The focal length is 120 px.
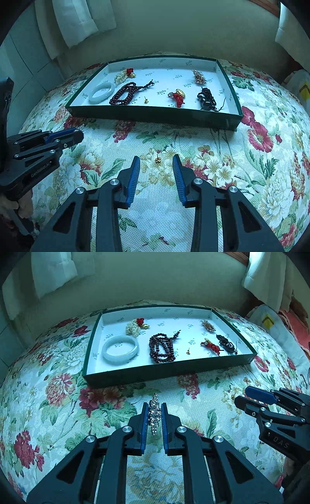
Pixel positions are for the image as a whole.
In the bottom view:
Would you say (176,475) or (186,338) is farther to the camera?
(186,338)

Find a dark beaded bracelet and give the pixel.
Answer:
(225, 343)

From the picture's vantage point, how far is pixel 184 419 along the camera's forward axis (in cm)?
14.5

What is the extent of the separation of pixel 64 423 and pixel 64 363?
127 mm

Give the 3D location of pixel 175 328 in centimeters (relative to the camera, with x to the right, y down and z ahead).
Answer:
(5.0, -11.7, 26.6)

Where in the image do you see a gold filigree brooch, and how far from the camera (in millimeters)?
[208,325], 270 millimeters

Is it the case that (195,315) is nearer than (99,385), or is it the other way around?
(99,385)

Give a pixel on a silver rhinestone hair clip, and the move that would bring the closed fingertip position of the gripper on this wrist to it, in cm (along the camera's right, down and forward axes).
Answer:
(154, 414), offset (0.0, 0.2, -1.5)

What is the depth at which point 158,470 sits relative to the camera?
0.347 ft

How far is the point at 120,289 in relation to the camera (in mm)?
384

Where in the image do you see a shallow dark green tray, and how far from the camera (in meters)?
(170, 370), 0.167 meters

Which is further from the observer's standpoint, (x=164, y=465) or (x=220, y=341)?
(x=220, y=341)

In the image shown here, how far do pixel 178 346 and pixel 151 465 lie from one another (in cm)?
20.4

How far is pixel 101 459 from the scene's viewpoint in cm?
6.3

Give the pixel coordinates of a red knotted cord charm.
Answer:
(211,346)

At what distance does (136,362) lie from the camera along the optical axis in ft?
0.64

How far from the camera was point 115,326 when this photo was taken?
266 millimetres

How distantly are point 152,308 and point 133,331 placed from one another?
4.33 inches

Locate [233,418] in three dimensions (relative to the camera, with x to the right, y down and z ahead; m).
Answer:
(0.118, 0.062, 0.144)

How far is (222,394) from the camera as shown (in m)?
0.17

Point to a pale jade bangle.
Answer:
[120, 349]

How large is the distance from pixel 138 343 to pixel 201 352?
12.4cm

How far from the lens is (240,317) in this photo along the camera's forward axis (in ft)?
1.47
